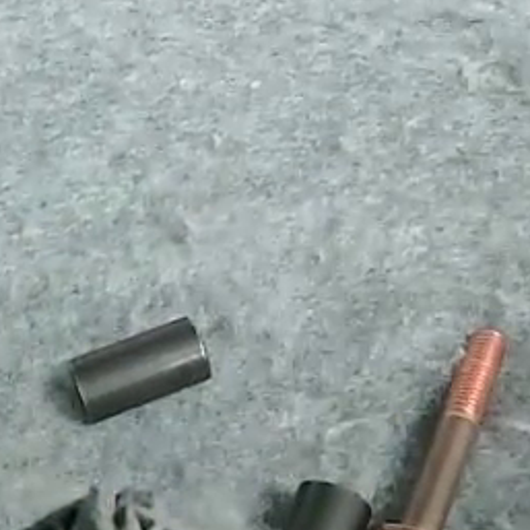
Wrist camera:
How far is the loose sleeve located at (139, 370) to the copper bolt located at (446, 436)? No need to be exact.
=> It's about 74 mm.
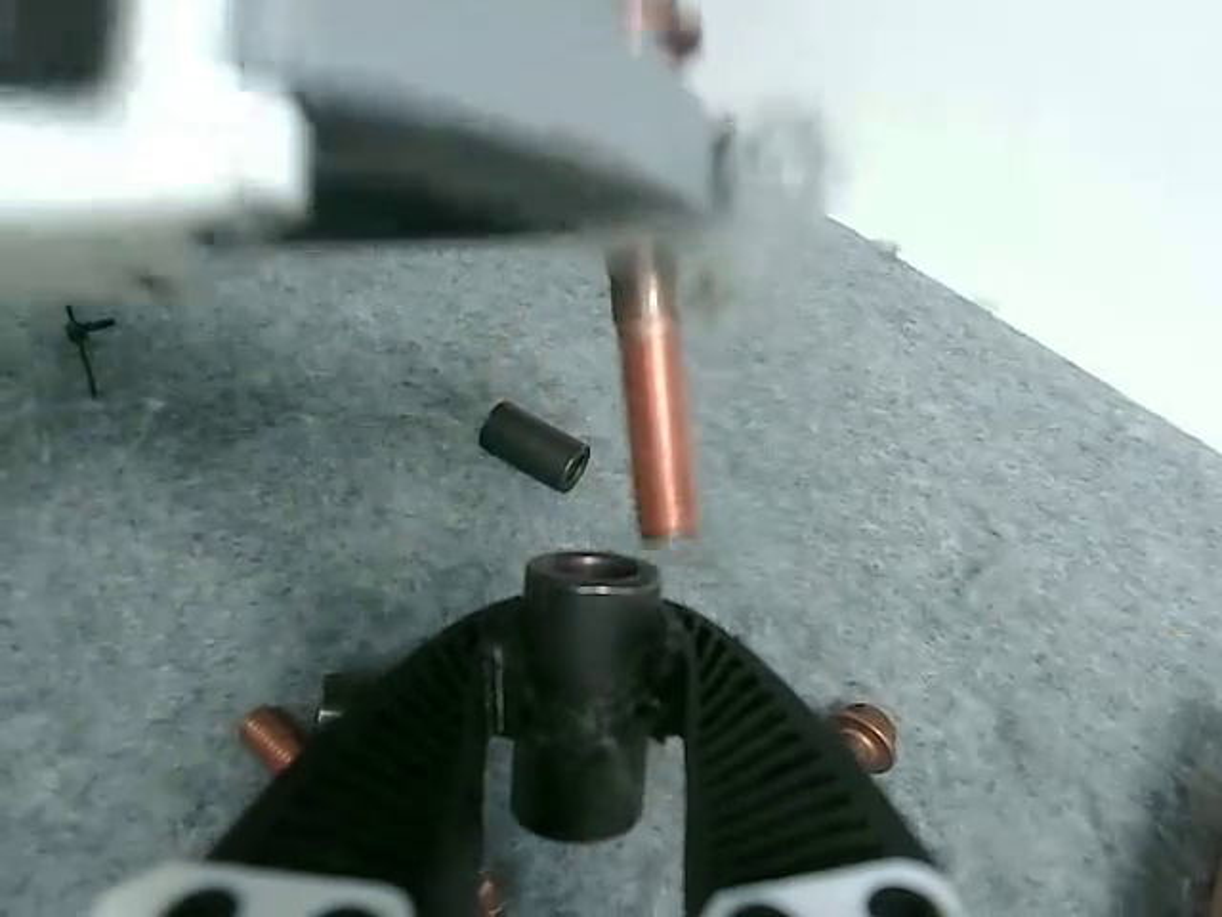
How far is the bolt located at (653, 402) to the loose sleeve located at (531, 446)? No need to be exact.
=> It's about 166 mm.
